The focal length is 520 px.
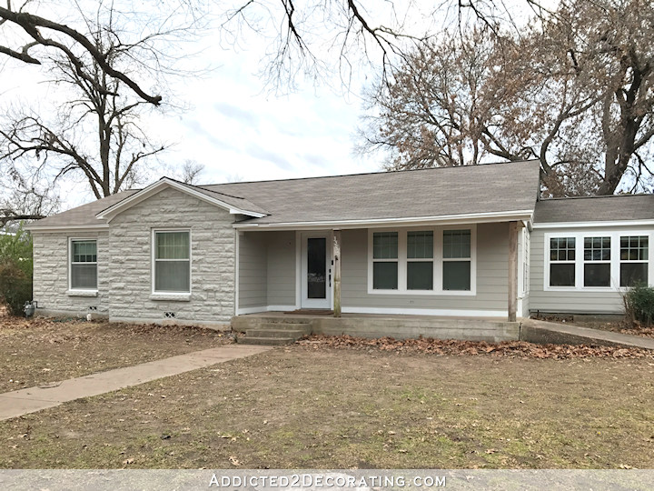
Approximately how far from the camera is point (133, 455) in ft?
13.7

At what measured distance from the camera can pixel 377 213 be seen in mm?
11664

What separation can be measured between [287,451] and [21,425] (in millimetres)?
2799

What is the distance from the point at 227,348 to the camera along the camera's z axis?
10281 mm

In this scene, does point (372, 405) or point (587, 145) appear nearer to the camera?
point (372, 405)

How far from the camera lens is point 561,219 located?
14.0 metres

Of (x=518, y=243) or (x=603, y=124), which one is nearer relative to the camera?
(x=518, y=243)

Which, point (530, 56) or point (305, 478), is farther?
point (530, 56)

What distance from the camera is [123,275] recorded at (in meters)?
13.3

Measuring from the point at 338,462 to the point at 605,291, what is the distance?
475 inches

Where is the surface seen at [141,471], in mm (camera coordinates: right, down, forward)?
(-1371, 1666, 3842)

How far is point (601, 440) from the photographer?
14.9 feet

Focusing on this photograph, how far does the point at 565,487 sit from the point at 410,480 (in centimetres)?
104

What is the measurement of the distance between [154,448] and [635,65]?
22951 mm

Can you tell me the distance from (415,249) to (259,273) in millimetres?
3951

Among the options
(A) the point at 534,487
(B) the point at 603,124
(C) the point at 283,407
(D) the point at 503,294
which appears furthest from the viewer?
(B) the point at 603,124

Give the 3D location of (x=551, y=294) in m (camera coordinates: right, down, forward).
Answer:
(6.08, 1.31, 14.08)

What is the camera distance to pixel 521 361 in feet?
28.7

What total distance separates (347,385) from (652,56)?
19.8 m

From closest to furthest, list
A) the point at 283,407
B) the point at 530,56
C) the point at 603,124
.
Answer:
the point at 283,407 < the point at 530,56 < the point at 603,124

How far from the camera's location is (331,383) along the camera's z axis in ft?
22.9

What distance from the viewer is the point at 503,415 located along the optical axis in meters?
5.29

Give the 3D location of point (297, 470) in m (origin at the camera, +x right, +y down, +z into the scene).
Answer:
(-0.22, 1.66, 3.84)
